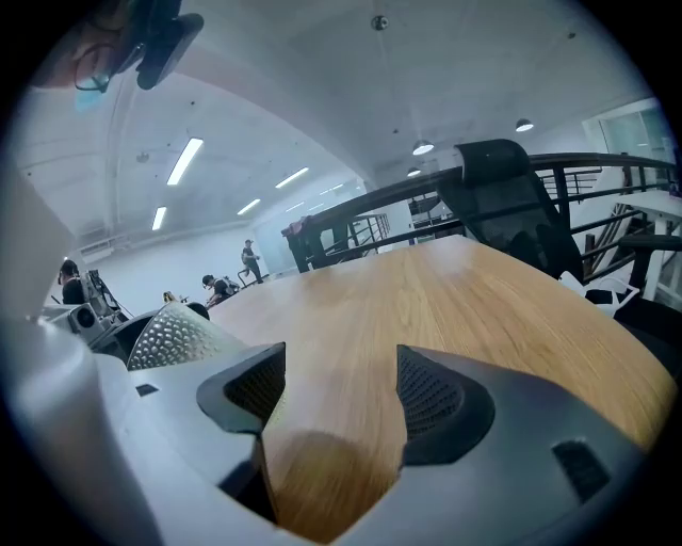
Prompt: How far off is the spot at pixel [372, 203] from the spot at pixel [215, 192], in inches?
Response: Between the spot at pixel [215, 192] and the spot at pixel [372, 203], the distance is 204.2 inches.

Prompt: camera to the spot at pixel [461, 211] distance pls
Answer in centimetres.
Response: The z-distance from the camera to the spot at pixel [461, 211] is 44.3 centimetres.

